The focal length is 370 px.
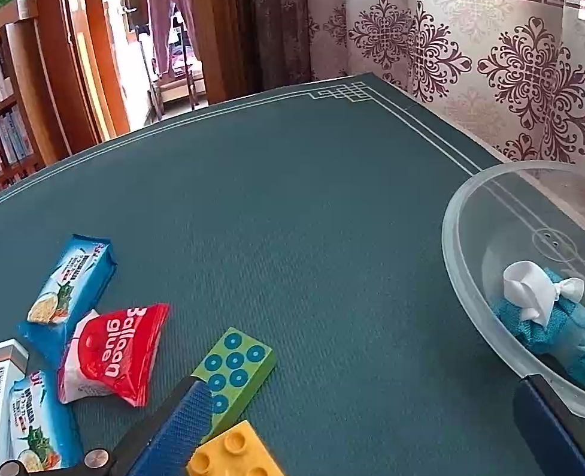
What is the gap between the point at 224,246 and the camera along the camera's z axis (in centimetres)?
26.5

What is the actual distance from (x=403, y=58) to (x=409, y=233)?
530 mm

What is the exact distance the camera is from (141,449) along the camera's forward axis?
73mm

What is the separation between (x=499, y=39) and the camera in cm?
34.2

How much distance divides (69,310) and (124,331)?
0.205 ft

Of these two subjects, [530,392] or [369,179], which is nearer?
[530,392]

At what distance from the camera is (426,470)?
0.131 m

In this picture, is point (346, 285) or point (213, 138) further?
point (213, 138)

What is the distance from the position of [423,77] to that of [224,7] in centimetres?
50.4

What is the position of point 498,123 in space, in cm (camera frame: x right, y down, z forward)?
(25.7, -15.6, 40.7)

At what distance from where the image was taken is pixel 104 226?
1.019ft

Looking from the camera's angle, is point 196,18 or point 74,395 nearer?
point 74,395

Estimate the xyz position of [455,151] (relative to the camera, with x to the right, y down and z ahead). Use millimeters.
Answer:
(154, -86, 326)

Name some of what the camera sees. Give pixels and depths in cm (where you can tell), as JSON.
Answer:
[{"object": "red Balloon glue packet", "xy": [114, 353], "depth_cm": 17.5}, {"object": "teal table mat", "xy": [339, 234], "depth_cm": 25.6}, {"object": "clear bowl", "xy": [457, 264]}, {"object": "yellow brick", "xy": [243, 473], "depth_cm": 11.2}]

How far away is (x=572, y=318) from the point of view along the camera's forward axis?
5.37 inches

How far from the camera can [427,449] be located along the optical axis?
0.454ft

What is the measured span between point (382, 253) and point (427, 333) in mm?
67

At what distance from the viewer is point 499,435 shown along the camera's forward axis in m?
0.134
